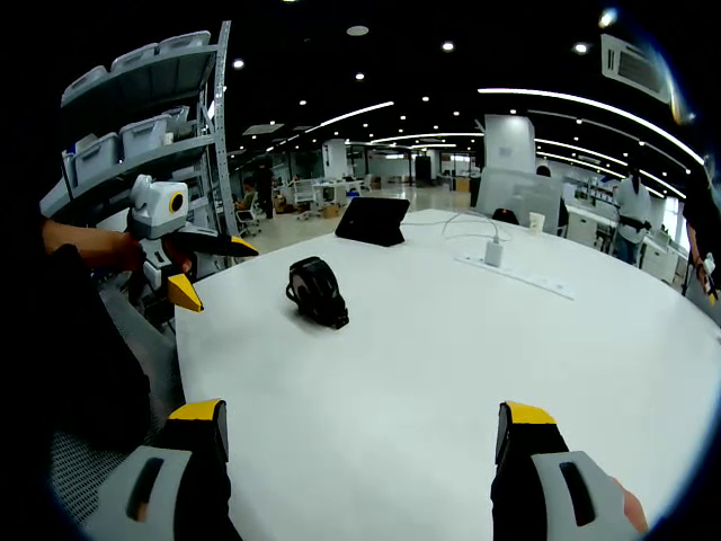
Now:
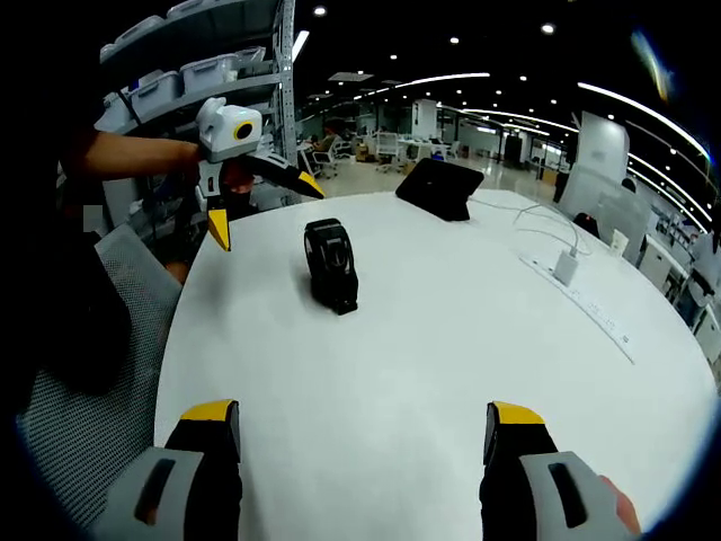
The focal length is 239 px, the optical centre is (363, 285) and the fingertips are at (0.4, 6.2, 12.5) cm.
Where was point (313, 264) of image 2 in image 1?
[305, 296]
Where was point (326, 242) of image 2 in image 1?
[315, 274]
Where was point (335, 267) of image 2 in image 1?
[327, 292]
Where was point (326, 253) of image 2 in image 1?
[318, 282]
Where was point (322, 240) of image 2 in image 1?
[312, 273]
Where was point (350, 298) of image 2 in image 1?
[342, 314]
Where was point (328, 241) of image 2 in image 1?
[318, 272]
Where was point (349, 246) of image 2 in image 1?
[332, 274]
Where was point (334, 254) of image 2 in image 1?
[325, 281]
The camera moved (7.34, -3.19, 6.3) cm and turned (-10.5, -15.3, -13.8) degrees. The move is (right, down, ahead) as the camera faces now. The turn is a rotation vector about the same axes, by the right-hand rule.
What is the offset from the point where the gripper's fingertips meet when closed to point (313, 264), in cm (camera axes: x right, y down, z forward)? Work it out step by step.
Same point in image 1: (305, 296)
Lens distortion: small
Corrected for the turn = (305, 296) rotated by (10.5, 15.3, 13.8) degrees = (374, 246)
Disparity in x = 374 - 313 = 61 px
Pixels from centre = 374 - 363 = 11 px
Depth = (focal length * move right - pixels from centre * move ahead) / disparity = (239 * 7.34 - 11 * 6.3) / 61 = (1754.26 - 69.3) / 61 = 1684.96 / 61 = 27.6 cm
Right of the camera = (x - centre x) * depth / focal length = (313 - 363) * 27.6 / 239 = -5.8 cm
Down from the camera = (y - centre y) * depth / focal length = (264 - 285) * 27.6 / 239 = -2.4 cm
From the fingertips = (right, down, depth) - fingertips = (-5.8, -2.4, 27.6) - (0.4, 6.2, 12.5) = (-6.2, -8.6, 15.1) cm
Between the fingers? no
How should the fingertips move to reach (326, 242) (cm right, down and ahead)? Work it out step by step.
Same point in image 1: (315, 274)
Lens distortion: small
Corrected for the turn = (315, 274) rotated by (10.5, 15.3, 13.8) degrees = (388, 226)
Disparity in x = 388 - 326 = 62 px
Pixels from centre = 388 - 363 = 25 px
Depth = (focal length * move right - pixels from centre * move ahead) / disparity = (239 * 7.34 - 25 * 6.3) / 62 = (1754.26 - 157.5) / 62 = 1596.76 / 62 = 25.8 cm
Right of the camera: about -4.1 cm
Down from the camera: about -4.7 cm
From the fingertips = (right, down, depth) - fingertips = (-4.1, -4.7, 25.8) - (0.4, 6.2, 12.5) = (-4.5, -10.9, 13.3) cm
Between the fingers? no
